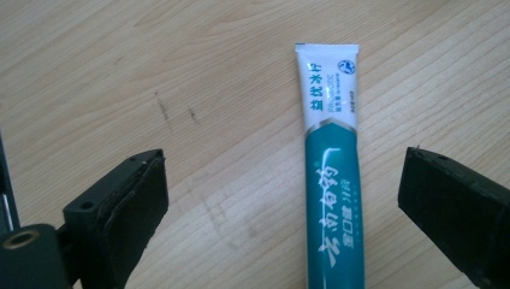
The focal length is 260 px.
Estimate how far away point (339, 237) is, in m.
0.144
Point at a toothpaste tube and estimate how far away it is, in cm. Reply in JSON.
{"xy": [326, 62], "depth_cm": 18.5}
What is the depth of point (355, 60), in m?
0.186
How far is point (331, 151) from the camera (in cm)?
15.9
